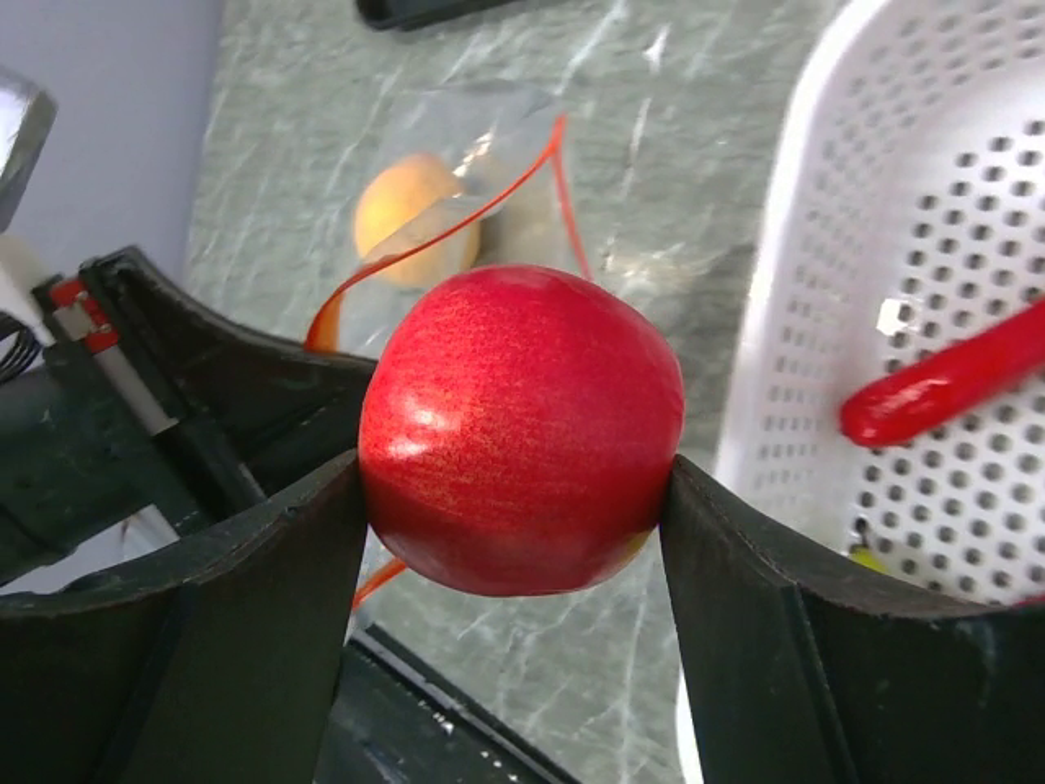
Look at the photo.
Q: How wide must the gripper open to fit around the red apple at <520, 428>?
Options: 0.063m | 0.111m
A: 0.063m
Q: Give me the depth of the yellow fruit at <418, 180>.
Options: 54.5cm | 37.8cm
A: 37.8cm
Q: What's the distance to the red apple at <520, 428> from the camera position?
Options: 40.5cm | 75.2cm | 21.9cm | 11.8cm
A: 11.8cm
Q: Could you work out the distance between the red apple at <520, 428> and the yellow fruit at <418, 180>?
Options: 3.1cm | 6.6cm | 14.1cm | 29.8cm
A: 29.8cm
